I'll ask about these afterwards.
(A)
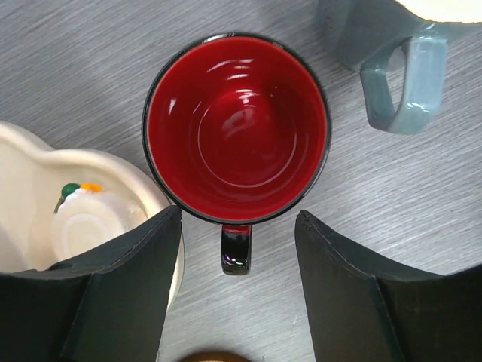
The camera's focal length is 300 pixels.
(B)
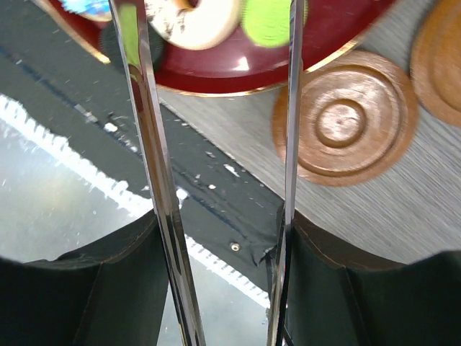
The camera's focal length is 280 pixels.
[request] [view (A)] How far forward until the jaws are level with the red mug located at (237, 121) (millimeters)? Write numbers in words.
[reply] Eighty-one millimetres
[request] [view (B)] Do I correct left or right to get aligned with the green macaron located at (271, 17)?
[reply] Right
